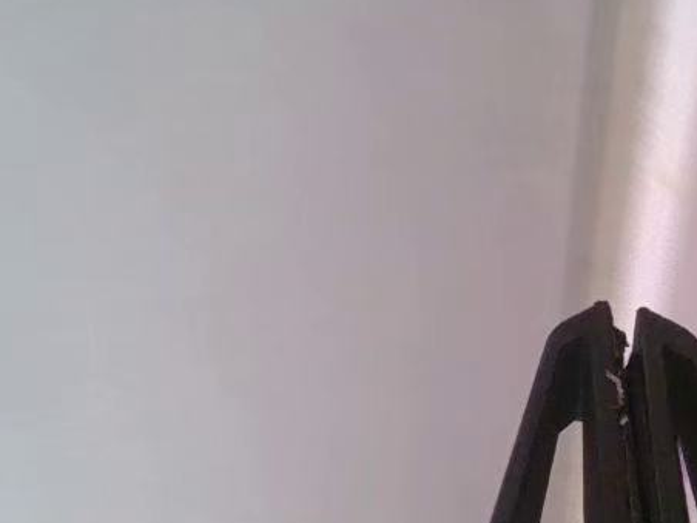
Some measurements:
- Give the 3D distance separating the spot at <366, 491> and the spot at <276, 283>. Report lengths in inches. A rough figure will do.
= 7
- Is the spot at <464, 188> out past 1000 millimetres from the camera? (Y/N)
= N
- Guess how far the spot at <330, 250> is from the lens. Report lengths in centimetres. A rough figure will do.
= 49
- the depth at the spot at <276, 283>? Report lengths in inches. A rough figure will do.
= 19
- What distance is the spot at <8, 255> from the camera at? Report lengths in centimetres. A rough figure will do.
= 44
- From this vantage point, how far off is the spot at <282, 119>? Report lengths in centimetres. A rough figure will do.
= 45
